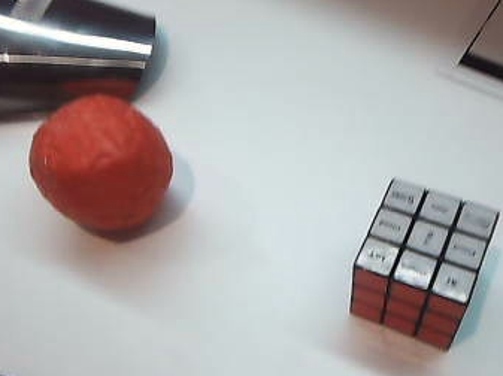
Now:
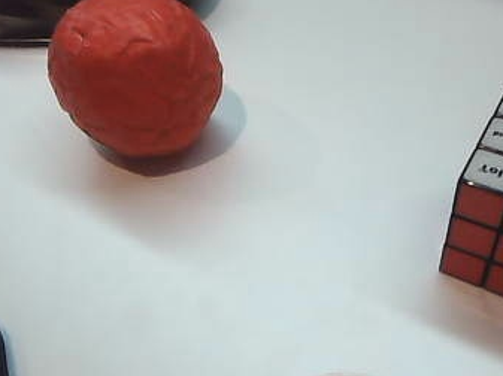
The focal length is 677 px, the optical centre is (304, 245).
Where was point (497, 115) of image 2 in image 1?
[383, 206]
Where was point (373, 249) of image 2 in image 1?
[300, 298]
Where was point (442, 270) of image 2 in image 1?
[352, 312]
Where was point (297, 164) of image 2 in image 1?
[238, 225]
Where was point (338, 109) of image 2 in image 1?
[269, 171]
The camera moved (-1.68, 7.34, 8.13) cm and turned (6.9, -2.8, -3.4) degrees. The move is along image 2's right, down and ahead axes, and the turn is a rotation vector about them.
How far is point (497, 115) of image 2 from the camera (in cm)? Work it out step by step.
Match in image 1: (383, 206)
Lens distortion: small
With the camera's turn undone = (383, 206) rotated by (-6.9, 2.8, 3.4) degrees = (417, 293)
Shift in y = 293 − 115 = 178 px
Pixels from centre = 293 − 245 = 48 px
Depth = (focal length × move down − pixels from centre × move ahead) / shift = (677 × 7.34 − 48 × 8.13) / 178 = (4969.18 − 390.24) / 178 = 4578.94 / 178 = 25.7 cm
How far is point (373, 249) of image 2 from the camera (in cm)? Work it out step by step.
Match in image 1: (300, 298)
Lens distortion: small
With the camera's turn undone = (300, 298) rotated by (-6.9, 2.8, 3.4) degrees = (328, 382)
Shift in y = 382 − 249 = 133 px
Pixels from centre = 382 − 245 = 137 px
Depth = (focal length × move down − pixels from centre × move ahead) / shift = (677 × 7.34 − 137 × 8.13) / 133 = (4969.18 − 1113.81) / 133 = 3855.37 / 133 = 29.0 cm
